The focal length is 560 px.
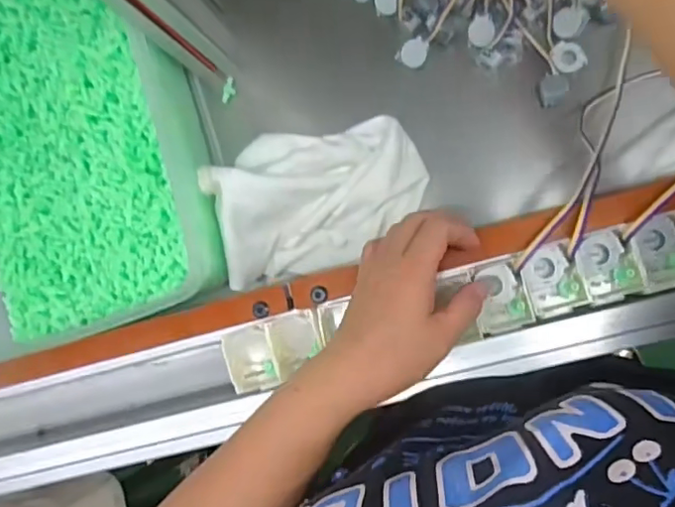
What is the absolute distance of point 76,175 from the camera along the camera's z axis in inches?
21.66

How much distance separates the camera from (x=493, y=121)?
0.926 m

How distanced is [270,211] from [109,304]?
167 mm

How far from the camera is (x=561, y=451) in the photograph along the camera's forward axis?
9.82 inches

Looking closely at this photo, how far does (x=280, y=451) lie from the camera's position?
13.01 inches

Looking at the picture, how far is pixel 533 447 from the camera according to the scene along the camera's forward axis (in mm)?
257

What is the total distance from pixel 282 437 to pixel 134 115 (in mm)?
340

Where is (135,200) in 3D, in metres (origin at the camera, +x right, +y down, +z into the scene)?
(-0.185, -0.048, 0.528)

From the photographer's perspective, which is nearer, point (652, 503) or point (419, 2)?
point (652, 503)

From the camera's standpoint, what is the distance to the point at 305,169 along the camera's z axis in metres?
0.510

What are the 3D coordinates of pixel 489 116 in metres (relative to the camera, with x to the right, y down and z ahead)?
(0.254, -0.228, 0.922)

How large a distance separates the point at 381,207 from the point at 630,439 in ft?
1.025

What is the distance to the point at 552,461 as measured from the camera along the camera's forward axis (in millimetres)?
248

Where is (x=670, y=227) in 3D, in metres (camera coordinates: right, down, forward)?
(0.213, -0.017, 0.348)

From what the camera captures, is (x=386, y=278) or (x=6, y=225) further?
(x=6, y=225)

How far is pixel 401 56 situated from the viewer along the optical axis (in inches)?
20.42

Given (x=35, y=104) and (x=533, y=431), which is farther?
(x=35, y=104)

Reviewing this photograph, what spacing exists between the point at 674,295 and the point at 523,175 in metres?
0.612

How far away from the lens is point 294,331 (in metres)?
0.402

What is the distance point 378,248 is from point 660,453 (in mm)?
200

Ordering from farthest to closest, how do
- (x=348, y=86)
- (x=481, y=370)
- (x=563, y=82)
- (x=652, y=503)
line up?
1. (x=348, y=86)
2. (x=563, y=82)
3. (x=481, y=370)
4. (x=652, y=503)

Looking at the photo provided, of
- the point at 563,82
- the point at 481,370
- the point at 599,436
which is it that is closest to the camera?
the point at 599,436

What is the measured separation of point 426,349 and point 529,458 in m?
0.085
